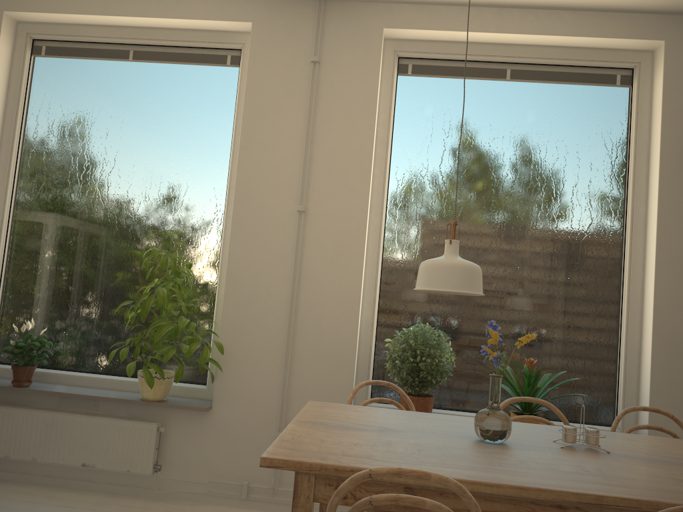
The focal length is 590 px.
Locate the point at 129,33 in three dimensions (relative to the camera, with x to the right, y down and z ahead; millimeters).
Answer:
(-1323, -1363, 3684)

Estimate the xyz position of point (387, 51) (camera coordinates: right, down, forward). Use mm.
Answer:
(277, -1195, 3533)

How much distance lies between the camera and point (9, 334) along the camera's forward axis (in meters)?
3.61

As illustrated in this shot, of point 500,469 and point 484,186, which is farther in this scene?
point 484,186

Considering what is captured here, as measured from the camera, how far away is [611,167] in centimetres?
340

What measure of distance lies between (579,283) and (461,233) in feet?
2.36

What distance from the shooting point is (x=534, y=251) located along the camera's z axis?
11.1 ft

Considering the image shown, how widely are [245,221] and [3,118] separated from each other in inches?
67.9

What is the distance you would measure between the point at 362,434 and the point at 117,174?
2.54 metres

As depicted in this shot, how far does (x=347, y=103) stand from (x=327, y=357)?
1.44 meters

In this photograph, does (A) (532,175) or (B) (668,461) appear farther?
(A) (532,175)

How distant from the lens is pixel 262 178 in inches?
133

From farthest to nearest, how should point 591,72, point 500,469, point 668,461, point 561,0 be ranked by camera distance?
point 591,72 > point 561,0 > point 668,461 > point 500,469

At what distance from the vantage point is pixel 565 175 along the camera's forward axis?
3.42 m

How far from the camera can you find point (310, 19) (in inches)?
136

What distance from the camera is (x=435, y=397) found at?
3.36 metres

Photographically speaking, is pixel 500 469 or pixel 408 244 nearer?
pixel 500 469

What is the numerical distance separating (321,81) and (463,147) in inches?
36.0

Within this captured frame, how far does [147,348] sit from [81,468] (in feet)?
2.43

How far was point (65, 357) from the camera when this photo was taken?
11.7 ft

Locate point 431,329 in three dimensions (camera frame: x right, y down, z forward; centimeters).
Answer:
(48, 41, 317)

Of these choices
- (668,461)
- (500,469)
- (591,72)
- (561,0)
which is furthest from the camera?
(591,72)

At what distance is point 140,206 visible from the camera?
11.9 ft
